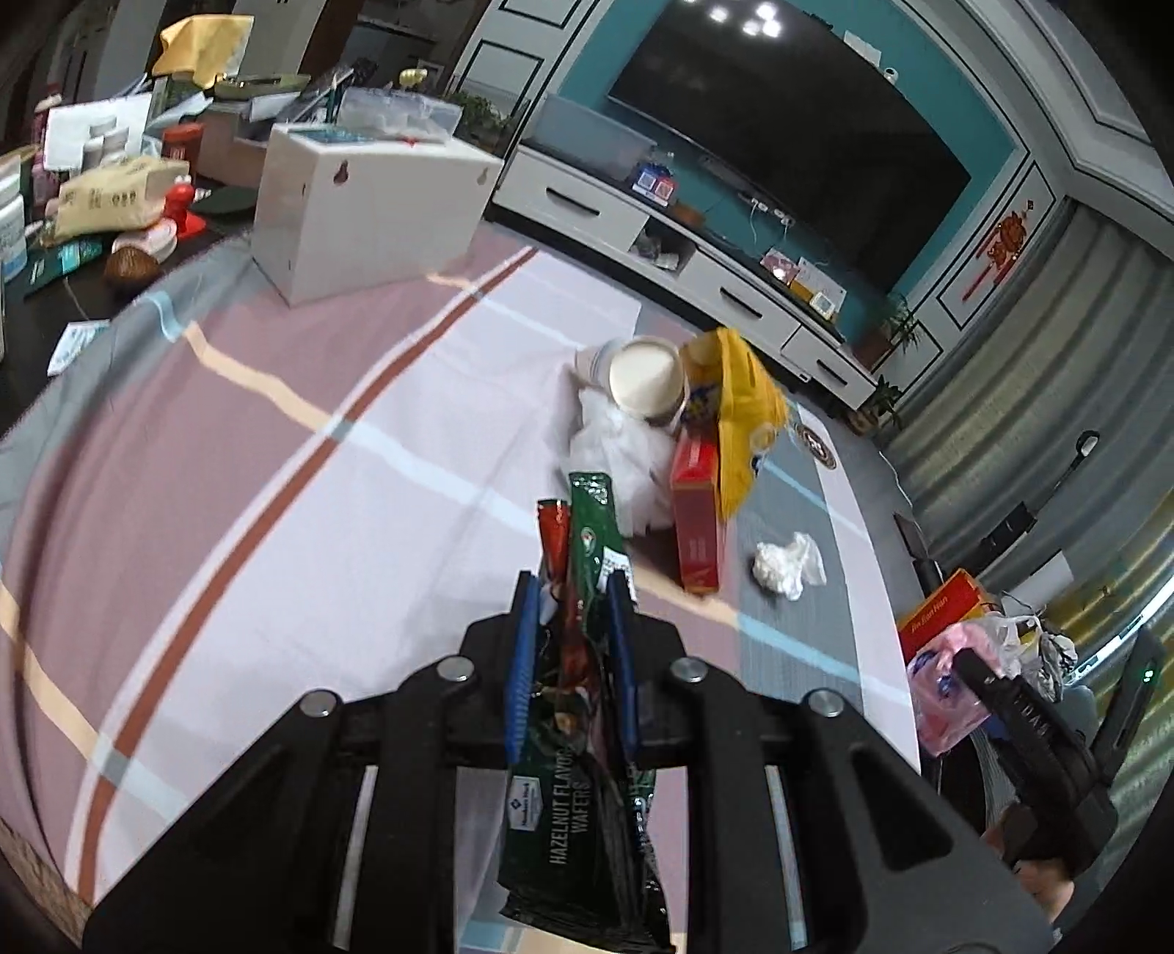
**The paper cup near (642, 372) stays where it is. Does the white plastic bag near (780, 568) need to move up or down in the image to get there? Answer in JSON.**
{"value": "up"}

**If the camera stays put, does the white plastic bag near (780, 568) need to go right or left to end up horizontally centred? Answer in JSON.**
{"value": "left"}

**Looking at the frame, which way is the white plastic bag near (780, 568) from the yellow snack bag near (731, 389), up or down? Answer in JSON.**
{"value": "down"}

**Is the red carton near (695, 472) broader than 40 mm? Answer in JSON.**
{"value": false}

